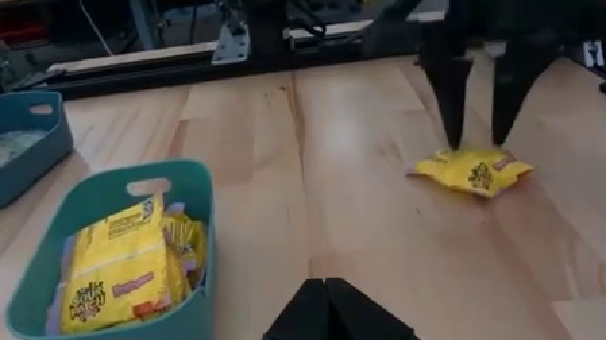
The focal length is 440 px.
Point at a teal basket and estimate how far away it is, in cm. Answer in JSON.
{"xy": [174, 336], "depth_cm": 22.9}
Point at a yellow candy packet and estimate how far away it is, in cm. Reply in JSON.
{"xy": [481, 172], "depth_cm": 34.2}
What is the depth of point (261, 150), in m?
0.442
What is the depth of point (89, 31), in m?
2.483
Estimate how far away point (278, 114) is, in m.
0.500
